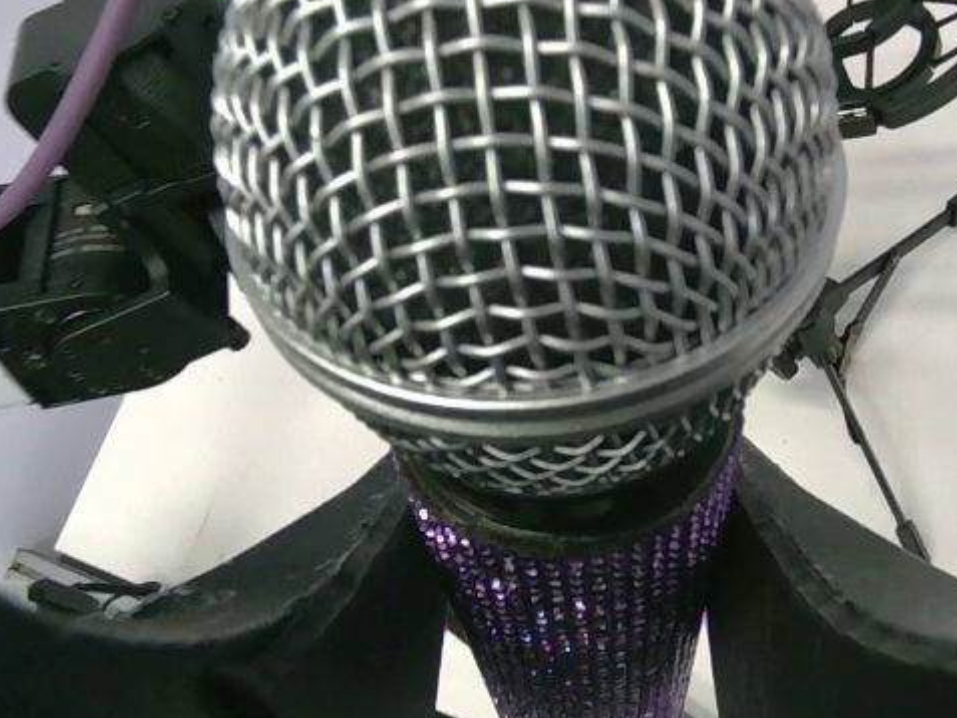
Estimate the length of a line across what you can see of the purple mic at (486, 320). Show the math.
Actual span ≈ 4.9 cm
Edges: (261, 320), (797, 320)
Span in pixels = 797 − 261 = 536 px
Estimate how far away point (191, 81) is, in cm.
25.2
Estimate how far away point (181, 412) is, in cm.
77.1
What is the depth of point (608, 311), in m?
0.071
